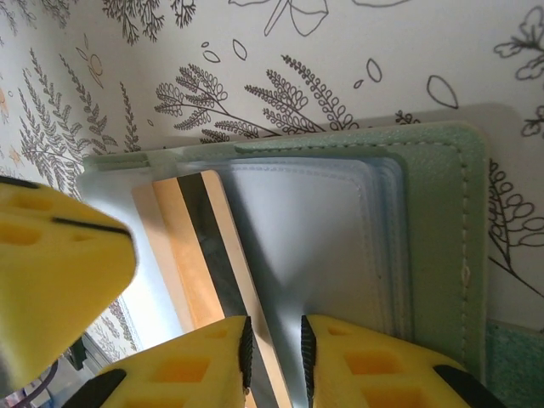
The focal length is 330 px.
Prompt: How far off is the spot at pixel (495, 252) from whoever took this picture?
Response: approx. 62mm

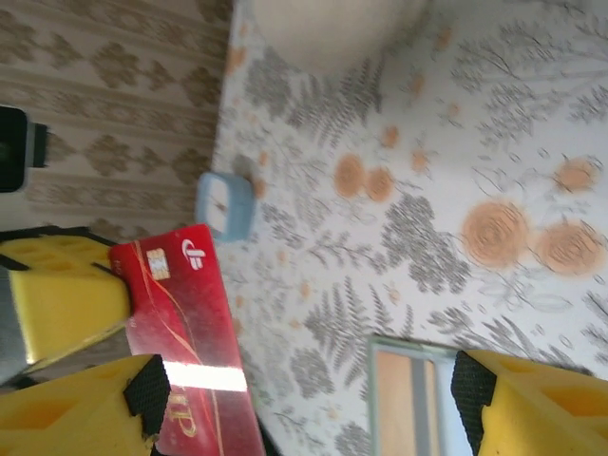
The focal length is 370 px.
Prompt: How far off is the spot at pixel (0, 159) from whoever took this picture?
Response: approx. 169mm

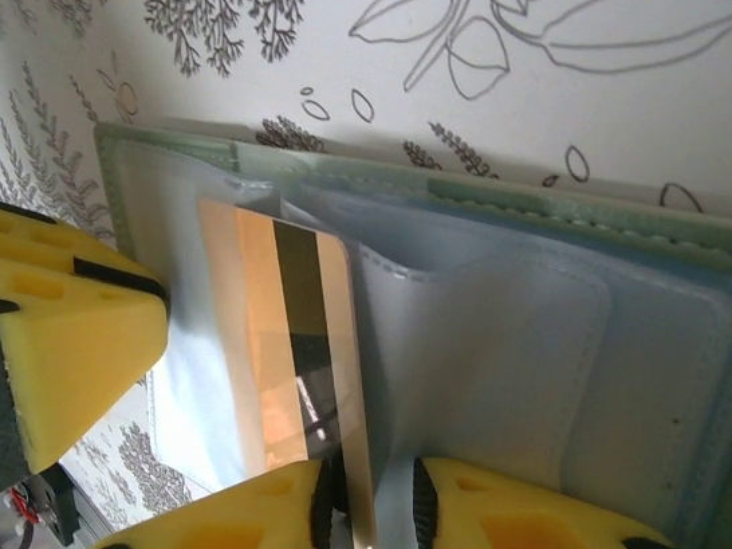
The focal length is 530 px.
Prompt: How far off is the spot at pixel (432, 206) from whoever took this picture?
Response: approx. 80mm

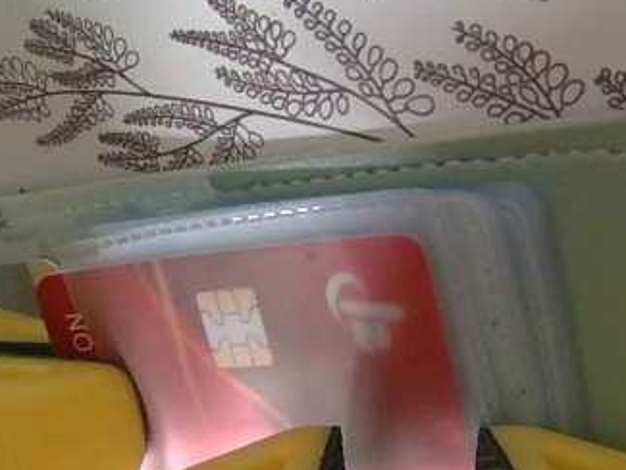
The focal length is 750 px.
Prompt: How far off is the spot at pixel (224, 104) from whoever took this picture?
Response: approx. 98mm

